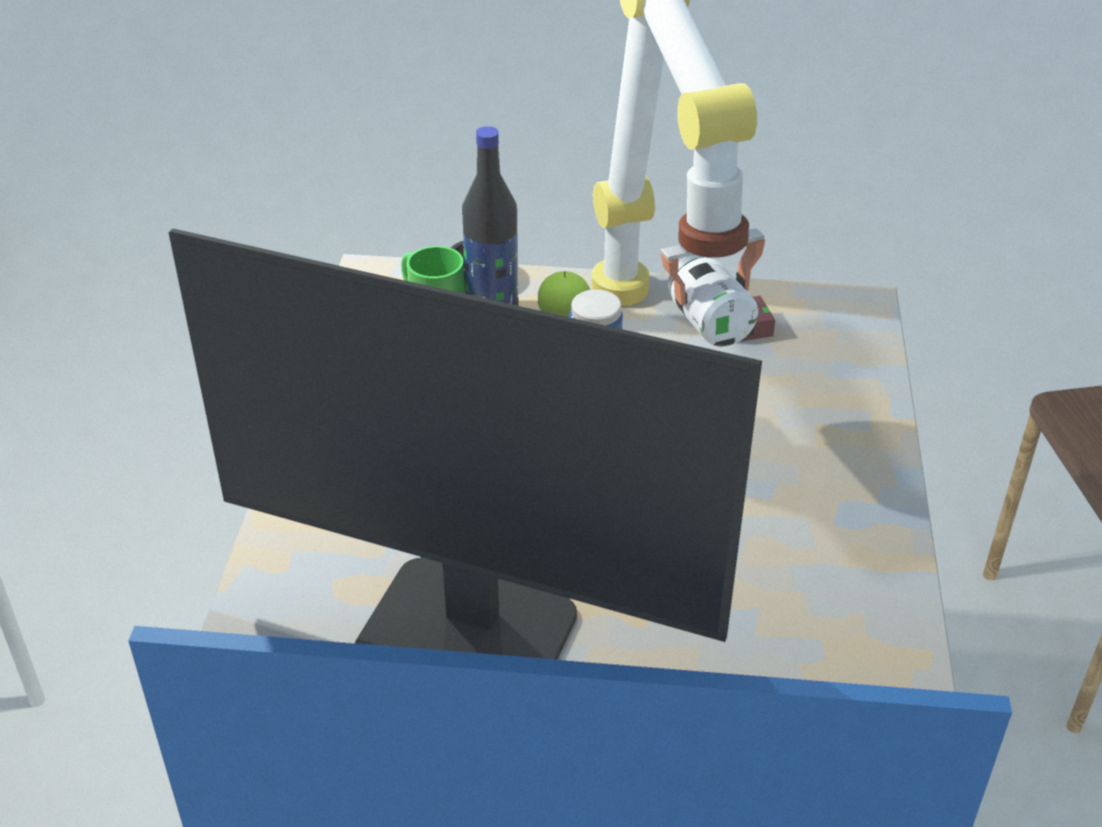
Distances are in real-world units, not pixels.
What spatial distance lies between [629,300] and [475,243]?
263 mm

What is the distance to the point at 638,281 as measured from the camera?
2.062 meters

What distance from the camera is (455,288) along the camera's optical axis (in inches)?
77.98

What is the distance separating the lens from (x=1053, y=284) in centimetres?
362.3

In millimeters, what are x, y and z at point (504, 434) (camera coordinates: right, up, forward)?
(-45, -20, 1372)

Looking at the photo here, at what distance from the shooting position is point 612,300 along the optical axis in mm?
1897

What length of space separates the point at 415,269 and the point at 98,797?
113.8cm

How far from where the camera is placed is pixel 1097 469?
241.5 centimetres

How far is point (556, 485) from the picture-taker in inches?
54.72

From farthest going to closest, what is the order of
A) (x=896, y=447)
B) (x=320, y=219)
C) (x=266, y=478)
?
1. (x=320, y=219)
2. (x=896, y=447)
3. (x=266, y=478)

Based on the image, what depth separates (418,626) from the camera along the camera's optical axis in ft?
5.226

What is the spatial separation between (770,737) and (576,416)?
381 millimetres

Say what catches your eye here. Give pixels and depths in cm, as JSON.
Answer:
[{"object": "jar", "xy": [714, 301], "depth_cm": 168.4}]

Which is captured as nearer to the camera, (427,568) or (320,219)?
(427,568)

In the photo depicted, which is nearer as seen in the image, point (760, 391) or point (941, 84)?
point (760, 391)

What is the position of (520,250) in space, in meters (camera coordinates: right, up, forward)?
(-0.082, 0.432, 3.735)

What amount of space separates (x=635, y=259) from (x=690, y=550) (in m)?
0.758

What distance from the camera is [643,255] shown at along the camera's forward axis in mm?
3717
